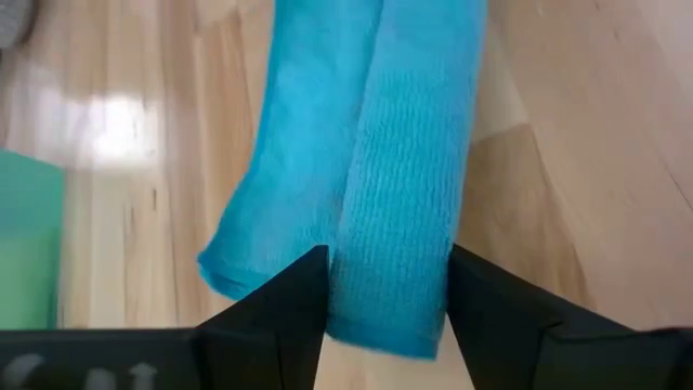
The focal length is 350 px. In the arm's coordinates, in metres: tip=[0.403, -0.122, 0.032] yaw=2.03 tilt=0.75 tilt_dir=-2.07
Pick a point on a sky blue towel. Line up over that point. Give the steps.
Sky blue towel: pixel (368, 163)
Where the gripper would land: (381, 259)
Error right in the picture ≈ 0.001 m
Error up in the picture ≈ 0.029 m
Picture right, in the arm's axes = (cos(yaw), sin(yaw)) = (cos(2.03), sin(2.03)) = (-0.443, 0.896)
Picture up, in the arm's axes = (-sin(yaw), cos(yaw)) = (-0.896, -0.443)
Move = error right · picture right + error up · picture up = 0.001 · (-0.443, 0.896) + 0.029 · (-0.896, -0.443) = (-0.026, -0.012) m
Goal = tip + move = (0.403, -0.122) + (-0.026, -0.012) = (0.377, -0.134) m
Distance to move = √((-0.026)² + (-0.012)²) = 0.029 m
Lined up before the move (within 0.02 m)? 0.029 ≥ 0.02, so no
